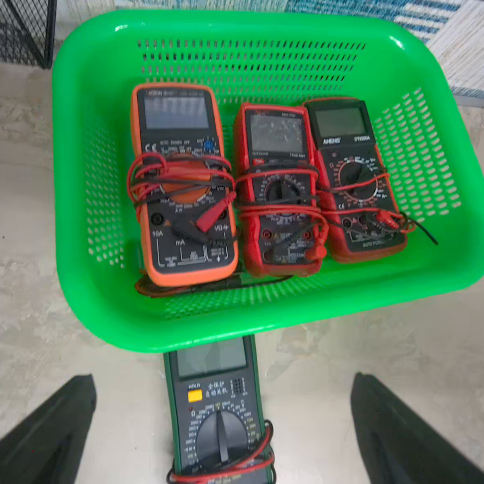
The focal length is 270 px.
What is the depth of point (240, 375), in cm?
24.2
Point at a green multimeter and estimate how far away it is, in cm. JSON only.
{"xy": [211, 374], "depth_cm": 23.9}
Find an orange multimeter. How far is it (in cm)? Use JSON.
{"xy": [179, 177], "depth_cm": 21.8}
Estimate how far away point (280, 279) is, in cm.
24.9
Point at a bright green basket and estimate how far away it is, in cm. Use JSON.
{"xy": [286, 59], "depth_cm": 28.3}
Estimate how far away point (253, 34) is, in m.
0.25
